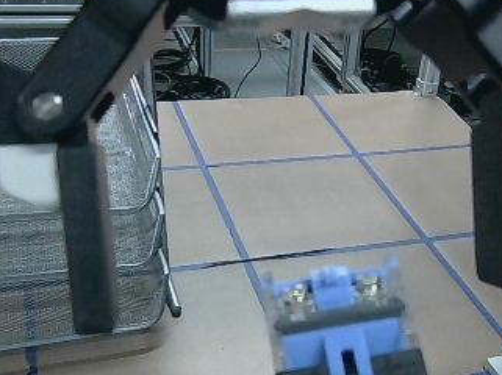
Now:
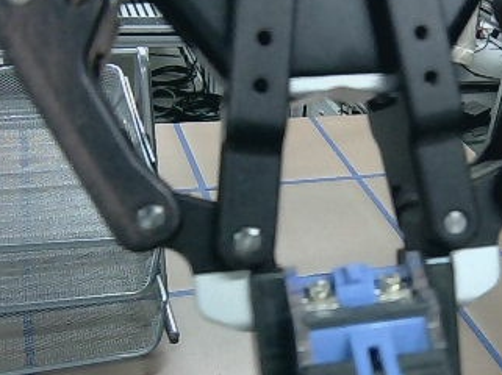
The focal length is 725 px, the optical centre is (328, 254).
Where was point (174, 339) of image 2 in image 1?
[176, 314]
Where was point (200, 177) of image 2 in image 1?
[201, 156]
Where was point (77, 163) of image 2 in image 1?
moved
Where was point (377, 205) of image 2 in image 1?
[378, 182]
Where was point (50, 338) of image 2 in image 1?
[51, 312]
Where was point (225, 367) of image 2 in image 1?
[228, 341]
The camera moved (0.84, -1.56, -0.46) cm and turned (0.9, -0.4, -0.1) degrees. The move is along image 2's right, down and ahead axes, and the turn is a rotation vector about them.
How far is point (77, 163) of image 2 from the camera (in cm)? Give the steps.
Match in image 1: it moved, so can't triangulate
Depth ≈ 14.0 cm
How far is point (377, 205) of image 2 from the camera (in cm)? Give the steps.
Match in image 1: (378, 182)
Lens distortion: small
Without the rotation = (378, 182) rotated by (-0.9, 0.4, 0.1) degrees = (383, 194)
Disparity in y = 194 - 205 = -11 px
Pixels from centre = 194 - 254 = -60 px
Depth = (focal length × move down - pixels from centre × move ahead) / disparity = (725 × (-1.56) - (-60) × (-0.46)) / (-11) = (-1131 - 27.6) / (-11) = -1158.6 / (-11) = 105.3 cm
